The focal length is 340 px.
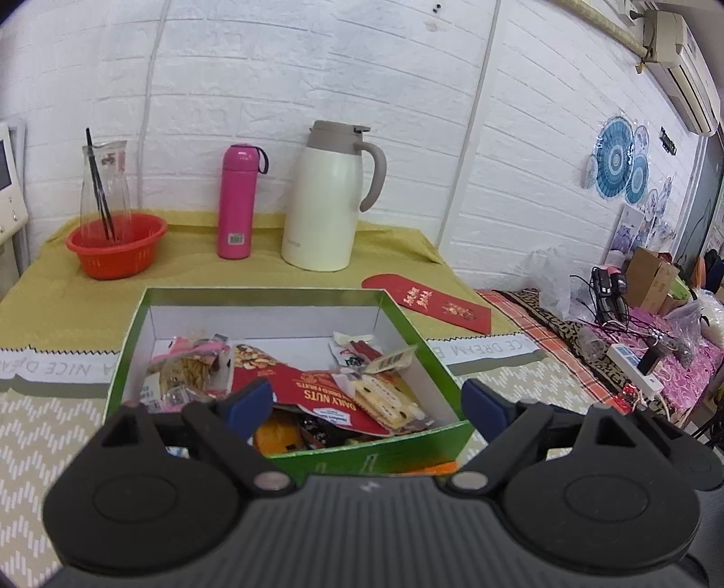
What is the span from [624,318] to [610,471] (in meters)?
1.200

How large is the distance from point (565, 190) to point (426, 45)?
0.619m

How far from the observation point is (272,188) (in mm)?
601

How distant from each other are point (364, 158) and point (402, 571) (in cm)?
68.4

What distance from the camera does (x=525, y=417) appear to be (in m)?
0.085

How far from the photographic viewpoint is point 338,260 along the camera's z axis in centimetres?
60.0

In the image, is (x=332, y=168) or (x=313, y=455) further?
(x=332, y=168)

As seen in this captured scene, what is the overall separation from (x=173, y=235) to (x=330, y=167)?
32.6 cm

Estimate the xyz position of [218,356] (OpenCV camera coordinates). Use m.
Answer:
(-0.146, 0.053, 0.293)

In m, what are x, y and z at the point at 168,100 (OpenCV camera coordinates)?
(-0.361, -0.353, 0.435)

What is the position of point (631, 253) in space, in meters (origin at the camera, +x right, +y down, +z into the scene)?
(1.189, -0.217, 1.208)

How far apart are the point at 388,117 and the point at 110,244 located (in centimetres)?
56.4

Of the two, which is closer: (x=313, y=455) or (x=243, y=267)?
(x=313, y=455)

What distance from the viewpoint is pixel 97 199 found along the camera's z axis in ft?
1.204

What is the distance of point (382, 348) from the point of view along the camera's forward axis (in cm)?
40.9

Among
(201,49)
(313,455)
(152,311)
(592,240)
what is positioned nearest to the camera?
(313,455)

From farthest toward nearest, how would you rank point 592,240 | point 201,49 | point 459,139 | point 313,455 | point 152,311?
1. point 592,240
2. point 459,139
3. point 201,49
4. point 152,311
5. point 313,455

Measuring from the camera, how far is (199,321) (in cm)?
33.7

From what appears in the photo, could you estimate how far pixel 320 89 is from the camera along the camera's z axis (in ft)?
1.747

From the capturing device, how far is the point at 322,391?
26.7cm

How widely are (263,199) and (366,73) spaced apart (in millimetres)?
320

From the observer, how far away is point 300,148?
581 millimetres

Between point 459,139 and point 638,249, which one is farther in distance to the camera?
point 638,249
